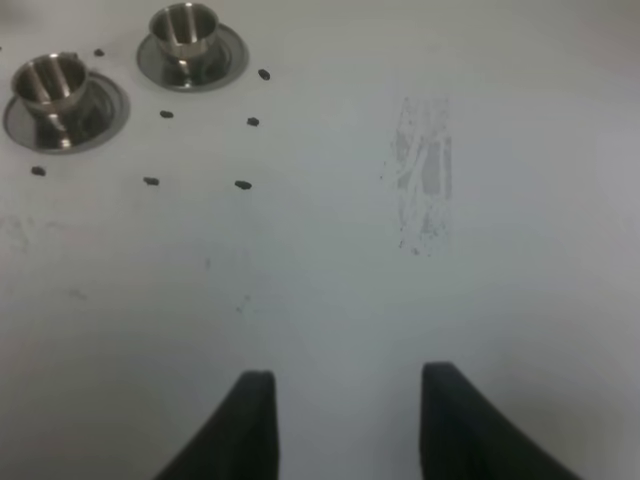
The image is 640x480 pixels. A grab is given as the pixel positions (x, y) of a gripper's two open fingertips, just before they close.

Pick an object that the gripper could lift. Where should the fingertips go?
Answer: [[3, 130], [115, 93]]

